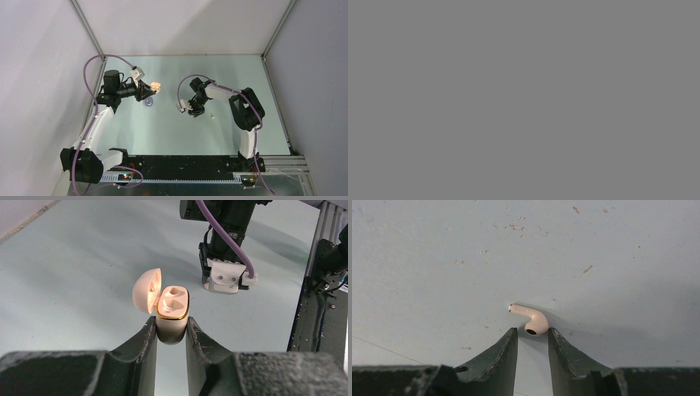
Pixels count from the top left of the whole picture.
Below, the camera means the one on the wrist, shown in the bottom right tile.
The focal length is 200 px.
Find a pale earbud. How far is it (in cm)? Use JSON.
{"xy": [532, 321], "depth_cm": 14.5}
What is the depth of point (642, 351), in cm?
15.5
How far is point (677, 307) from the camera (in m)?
0.14
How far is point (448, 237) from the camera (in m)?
0.13
